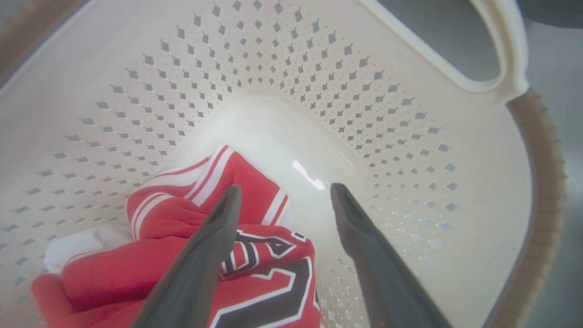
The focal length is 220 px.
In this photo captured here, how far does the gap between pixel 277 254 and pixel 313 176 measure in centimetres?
12.0

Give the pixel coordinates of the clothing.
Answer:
(255, 283)

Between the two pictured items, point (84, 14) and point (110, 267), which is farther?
point (110, 267)

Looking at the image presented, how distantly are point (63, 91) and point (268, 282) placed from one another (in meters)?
0.160

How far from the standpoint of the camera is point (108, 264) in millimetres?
145

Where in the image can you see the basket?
(282, 132)

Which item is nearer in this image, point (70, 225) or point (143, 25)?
point (143, 25)

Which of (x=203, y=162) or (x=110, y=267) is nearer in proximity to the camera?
(x=110, y=267)

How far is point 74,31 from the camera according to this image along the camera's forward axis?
0.103 metres

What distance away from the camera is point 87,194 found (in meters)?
0.177

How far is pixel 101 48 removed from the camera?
4.66 inches

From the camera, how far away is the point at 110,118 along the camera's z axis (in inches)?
6.20

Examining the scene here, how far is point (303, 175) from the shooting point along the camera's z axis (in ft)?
0.814

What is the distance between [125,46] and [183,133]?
4.28 inches

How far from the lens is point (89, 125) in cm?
14.6

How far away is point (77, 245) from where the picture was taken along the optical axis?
174 mm

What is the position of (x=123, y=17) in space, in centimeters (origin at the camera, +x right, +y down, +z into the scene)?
(-9.2, -8.5, 11.5)

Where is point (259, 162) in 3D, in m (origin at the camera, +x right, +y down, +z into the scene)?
(-0.036, -0.012, 0.245)

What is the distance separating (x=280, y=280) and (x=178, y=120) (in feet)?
0.585
